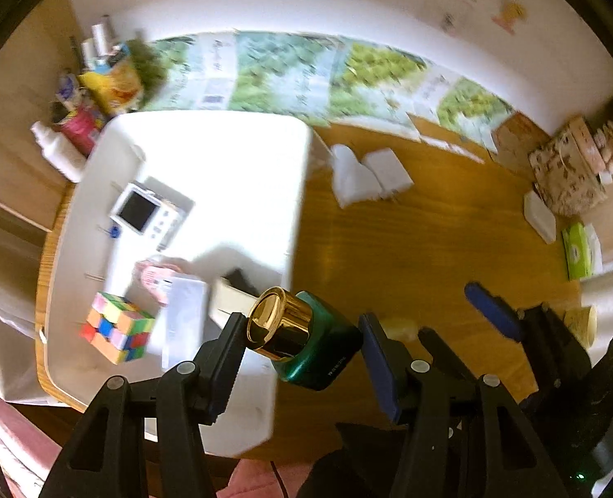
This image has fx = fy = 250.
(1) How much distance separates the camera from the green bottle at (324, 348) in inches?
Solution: 3.8 inches
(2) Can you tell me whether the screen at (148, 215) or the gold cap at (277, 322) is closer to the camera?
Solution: The gold cap
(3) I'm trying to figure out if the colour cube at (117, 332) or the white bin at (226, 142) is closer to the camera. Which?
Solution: The colour cube
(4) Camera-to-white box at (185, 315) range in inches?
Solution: 7.4 inches
